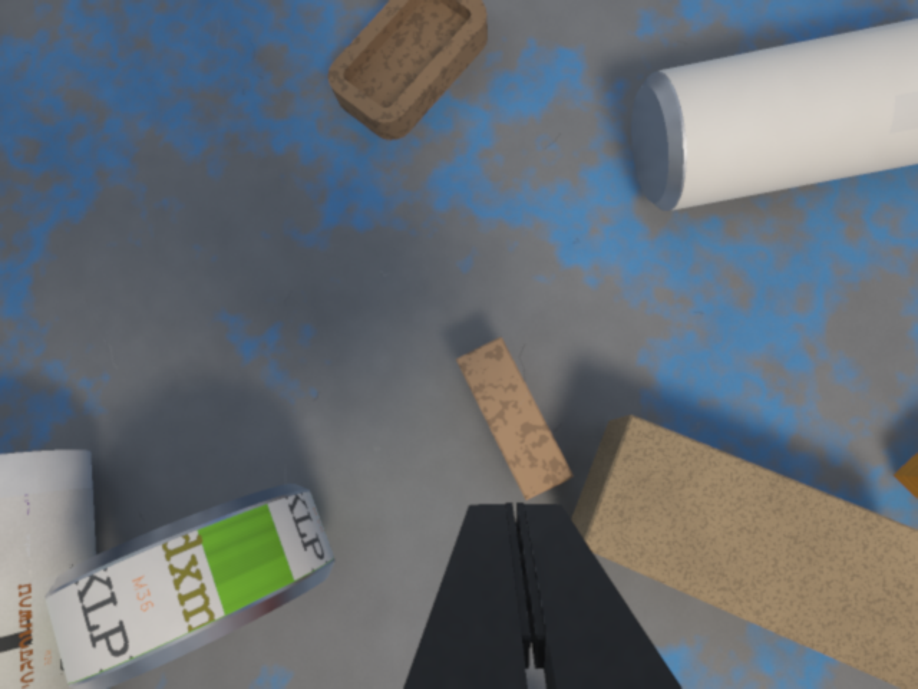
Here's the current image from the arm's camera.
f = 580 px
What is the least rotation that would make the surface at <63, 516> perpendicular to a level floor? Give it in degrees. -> approx. 11 deg
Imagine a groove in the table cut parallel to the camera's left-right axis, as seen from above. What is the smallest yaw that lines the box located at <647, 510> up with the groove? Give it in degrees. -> approx. 23 deg
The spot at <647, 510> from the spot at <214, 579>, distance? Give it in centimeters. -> approx. 13.4 cm
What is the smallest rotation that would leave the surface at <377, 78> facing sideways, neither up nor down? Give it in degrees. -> approx. 90 deg
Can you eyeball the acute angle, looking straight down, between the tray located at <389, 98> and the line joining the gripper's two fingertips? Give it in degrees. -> approx. 49 deg
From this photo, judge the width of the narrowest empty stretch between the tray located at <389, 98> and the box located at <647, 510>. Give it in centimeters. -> approx. 15.7 cm
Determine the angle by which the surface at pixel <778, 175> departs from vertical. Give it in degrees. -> approx. 15 deg
